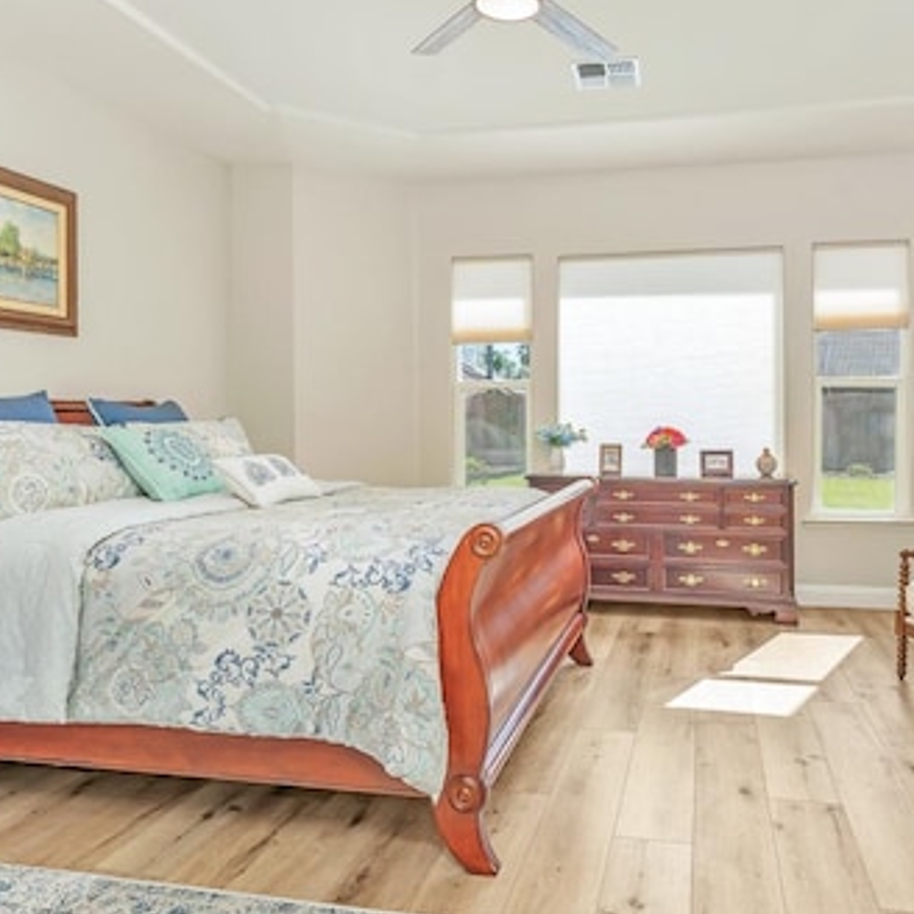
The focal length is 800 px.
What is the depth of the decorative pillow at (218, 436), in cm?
384.7
